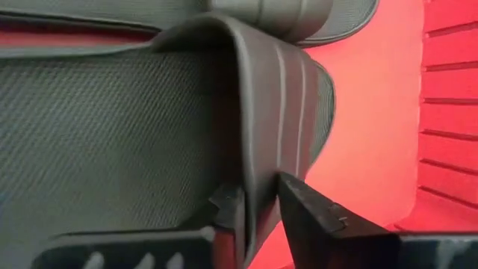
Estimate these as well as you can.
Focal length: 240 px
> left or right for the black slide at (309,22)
right
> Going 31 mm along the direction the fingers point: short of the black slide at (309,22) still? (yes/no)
yes
